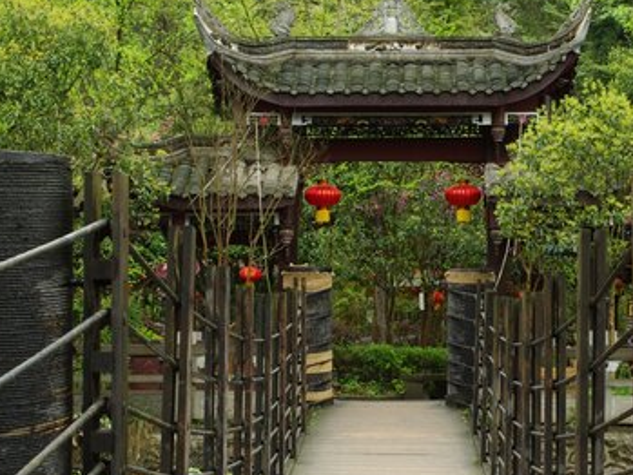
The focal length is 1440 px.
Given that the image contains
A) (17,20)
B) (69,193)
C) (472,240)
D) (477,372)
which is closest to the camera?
(69,193)

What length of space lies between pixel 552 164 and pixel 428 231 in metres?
6.60

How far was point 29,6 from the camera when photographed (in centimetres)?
1373

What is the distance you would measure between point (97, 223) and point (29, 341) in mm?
501

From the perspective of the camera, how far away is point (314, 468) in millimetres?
10173

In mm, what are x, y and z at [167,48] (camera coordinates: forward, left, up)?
(21118, 2160, 2762)

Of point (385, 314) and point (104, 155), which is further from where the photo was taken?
point (385, 314)

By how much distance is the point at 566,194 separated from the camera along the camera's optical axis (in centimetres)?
1229

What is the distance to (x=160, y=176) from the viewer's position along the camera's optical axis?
14.1 meters

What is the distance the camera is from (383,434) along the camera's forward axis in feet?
40.0

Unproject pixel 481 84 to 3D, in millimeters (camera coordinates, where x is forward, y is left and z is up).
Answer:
(14128, -1629, 1515)

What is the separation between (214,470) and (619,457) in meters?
6.01

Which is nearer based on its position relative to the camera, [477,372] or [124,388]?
[124,388]

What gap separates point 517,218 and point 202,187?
3379 mm

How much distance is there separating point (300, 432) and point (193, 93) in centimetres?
1003

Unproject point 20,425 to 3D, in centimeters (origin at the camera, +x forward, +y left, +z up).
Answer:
(328, 66, -42)

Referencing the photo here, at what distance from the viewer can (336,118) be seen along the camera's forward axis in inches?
579

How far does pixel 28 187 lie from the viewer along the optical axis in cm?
333

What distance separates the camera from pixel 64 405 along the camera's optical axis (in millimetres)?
3455

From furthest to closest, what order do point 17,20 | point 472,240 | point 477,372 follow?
1. point 472,240
2. point 17,20
3. point 477,372

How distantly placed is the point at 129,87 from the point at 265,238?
3.69 m

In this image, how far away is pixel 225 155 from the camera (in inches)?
563
